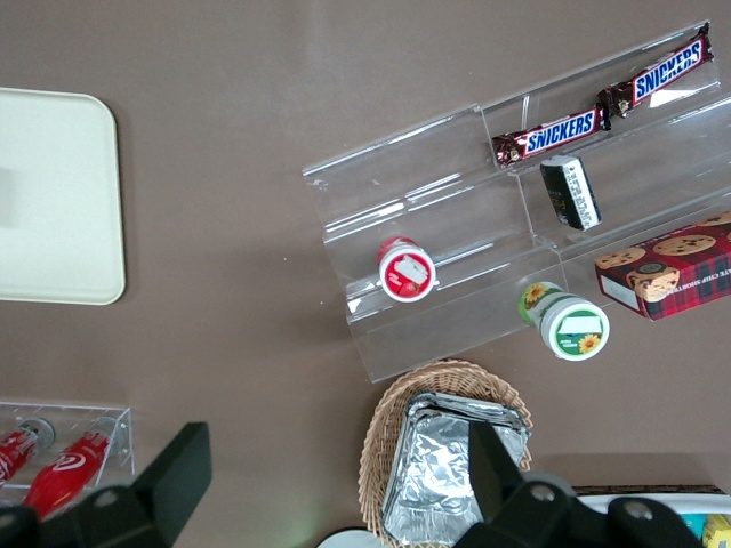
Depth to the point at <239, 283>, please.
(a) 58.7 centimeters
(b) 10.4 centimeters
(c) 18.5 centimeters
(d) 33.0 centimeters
(a) 58.7 centimeters
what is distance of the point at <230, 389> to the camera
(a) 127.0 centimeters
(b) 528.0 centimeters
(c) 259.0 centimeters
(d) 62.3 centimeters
(d) 62.3 centimeters
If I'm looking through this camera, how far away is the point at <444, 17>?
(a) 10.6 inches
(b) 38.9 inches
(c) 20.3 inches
(c) 20.3 inches
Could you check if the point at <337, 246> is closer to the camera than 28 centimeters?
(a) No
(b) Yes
(a) No
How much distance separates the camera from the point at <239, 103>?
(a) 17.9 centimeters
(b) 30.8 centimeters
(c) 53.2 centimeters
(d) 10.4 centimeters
(c) 53.2 centimeters
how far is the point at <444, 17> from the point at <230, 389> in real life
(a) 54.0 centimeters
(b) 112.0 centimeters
(a) 54.0 centimeters
